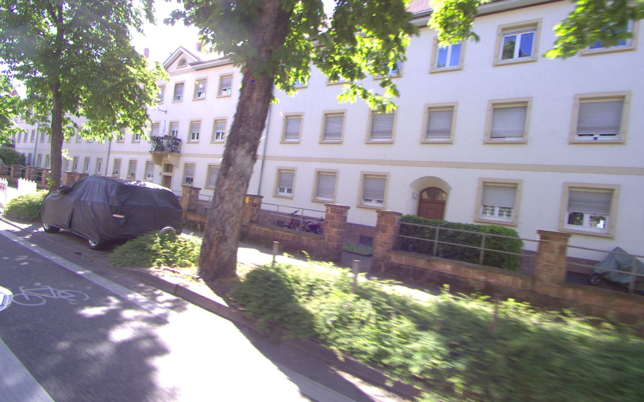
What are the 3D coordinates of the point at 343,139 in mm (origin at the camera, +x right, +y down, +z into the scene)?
(1011, -3442, 16712)

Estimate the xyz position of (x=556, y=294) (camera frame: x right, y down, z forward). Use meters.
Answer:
(4.66, 1.63, 6.61)

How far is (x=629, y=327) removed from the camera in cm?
594

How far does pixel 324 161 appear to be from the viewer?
17.2 m

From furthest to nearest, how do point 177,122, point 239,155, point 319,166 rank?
point 177,122 > point 319,166 > point 239,155

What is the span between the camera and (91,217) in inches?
300

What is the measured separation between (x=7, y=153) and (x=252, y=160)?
49038 mm

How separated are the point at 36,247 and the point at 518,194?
1453 centimetres

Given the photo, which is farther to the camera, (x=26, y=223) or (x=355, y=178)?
(x=355, y=178)

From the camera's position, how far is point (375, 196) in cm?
1569

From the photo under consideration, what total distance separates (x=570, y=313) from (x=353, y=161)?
11370mm

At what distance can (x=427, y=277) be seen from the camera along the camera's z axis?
7.94m

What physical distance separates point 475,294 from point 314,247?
14.7 ft

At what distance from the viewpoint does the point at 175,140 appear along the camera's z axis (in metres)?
23.9

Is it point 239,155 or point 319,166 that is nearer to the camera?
point 239,155

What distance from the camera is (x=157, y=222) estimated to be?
7.75 meters

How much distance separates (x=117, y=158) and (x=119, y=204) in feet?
88.0

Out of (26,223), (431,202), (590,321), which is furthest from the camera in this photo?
(431,202)

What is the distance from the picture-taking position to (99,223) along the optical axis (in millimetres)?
7378

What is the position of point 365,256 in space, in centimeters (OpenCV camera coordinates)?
(150, 161, 1179)

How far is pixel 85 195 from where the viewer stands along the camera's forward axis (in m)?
8.07

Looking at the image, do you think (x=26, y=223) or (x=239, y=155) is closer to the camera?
(x=239, y=155)

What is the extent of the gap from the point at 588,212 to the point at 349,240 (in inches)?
363
